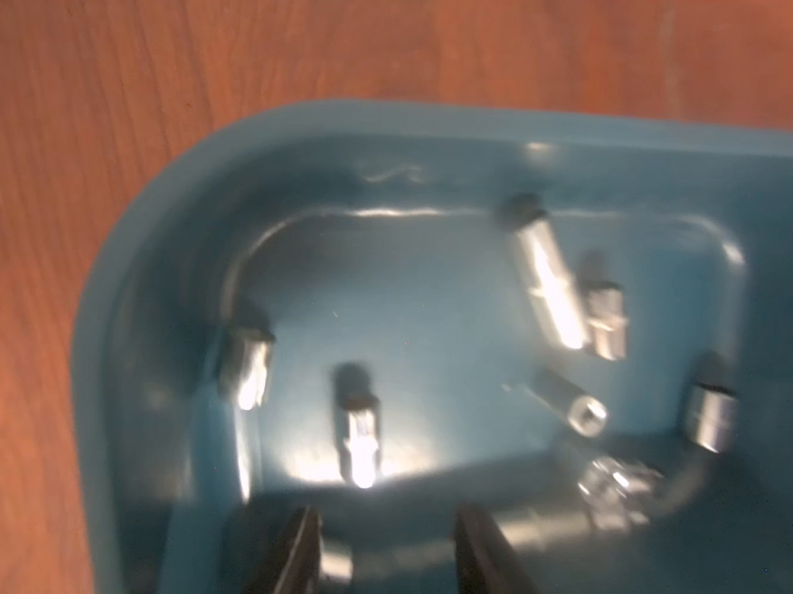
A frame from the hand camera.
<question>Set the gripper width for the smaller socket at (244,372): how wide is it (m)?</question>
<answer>0.015</answer>
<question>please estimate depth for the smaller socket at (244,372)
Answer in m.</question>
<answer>0.127</answer>
